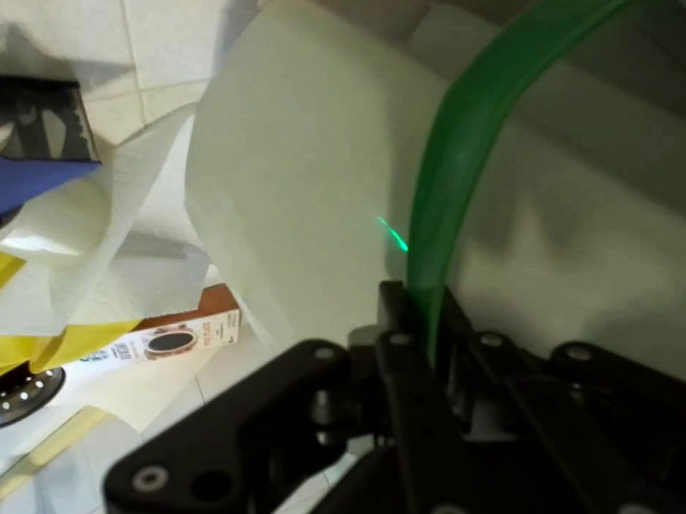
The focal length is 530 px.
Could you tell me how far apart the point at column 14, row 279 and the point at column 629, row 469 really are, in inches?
Estimated: 12.8 inches.

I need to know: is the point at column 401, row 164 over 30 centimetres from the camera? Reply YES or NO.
NO.

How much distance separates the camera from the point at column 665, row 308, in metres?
0.145 metres or so.

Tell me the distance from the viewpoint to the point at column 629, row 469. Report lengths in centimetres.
Roughly 7.9 centimetres.

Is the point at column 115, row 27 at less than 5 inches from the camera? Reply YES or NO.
NO.

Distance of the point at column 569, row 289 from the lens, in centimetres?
The camera is 15.5 centimetres from the point at column 569, row 289.

